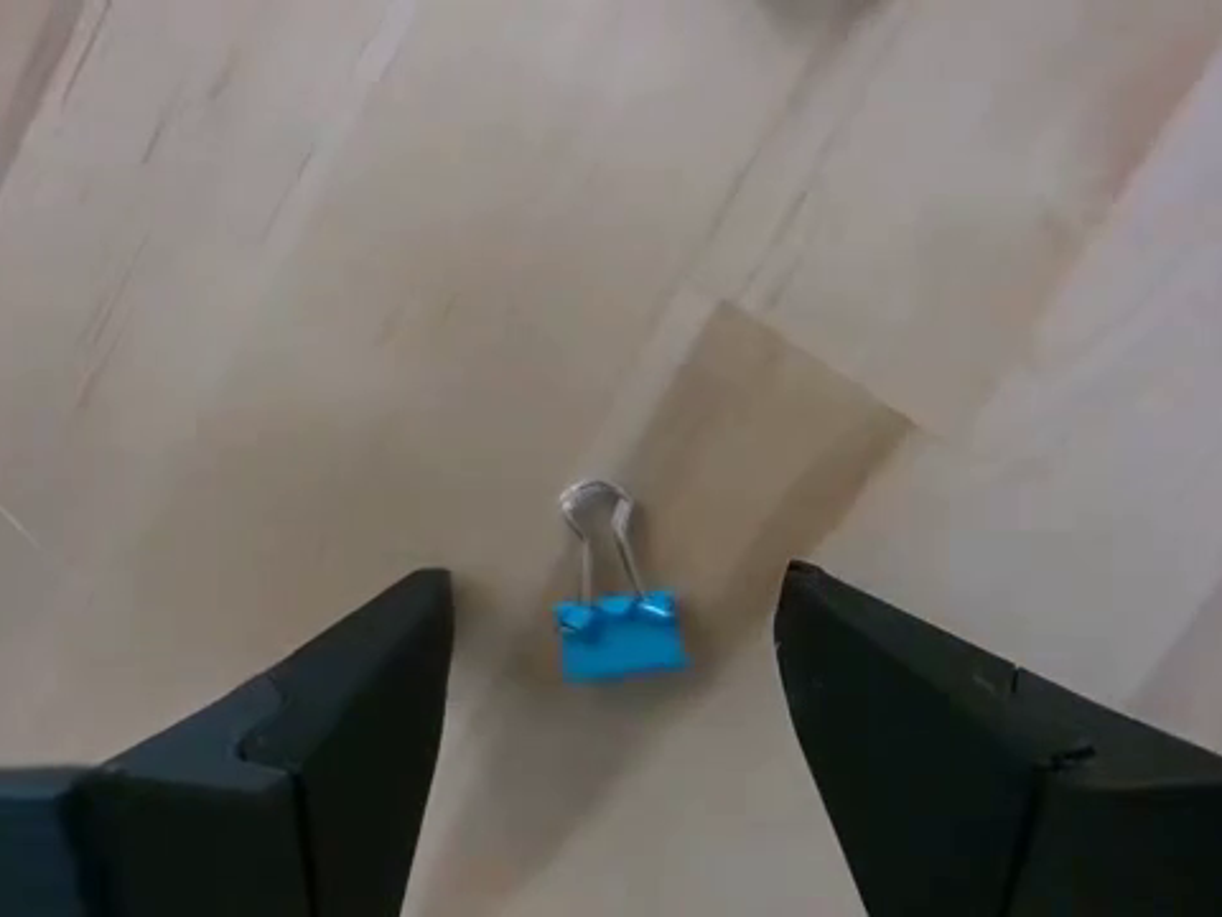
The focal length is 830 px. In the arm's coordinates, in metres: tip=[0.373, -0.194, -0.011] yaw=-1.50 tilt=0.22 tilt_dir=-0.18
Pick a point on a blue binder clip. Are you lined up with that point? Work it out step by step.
Blue binder clip: pixel (617, 620)
Where the gripper would land: (624, 609)
Error right in the image ≈ -0.002 m
Error up in the image ≈ -0.001 m
Image right, in the arm's axes = (cos(yaw), sin(yaw)) = (cos(-1.50), sin(-1.50)) = (0.071, -0.997)
Image up, in the arm's axes = (-sin(yaw), cos(yaw)) = (0.997, 0.071)
Move = error right × image right + error up × image up = -0.002 × (0.071, -0.997) + (-0.001) × (0.997, 0.071) = (-0.001, 0.002) m
New position = tip + move = (0.373, -0.194) + (-0.001, 0.002) = (0.372, -0.192) m
Distance to move = √((-0.001)² + 0.002²) = 0.002 m
Lined up (within 0.02 m)? 0.002 < 0.02, so yes
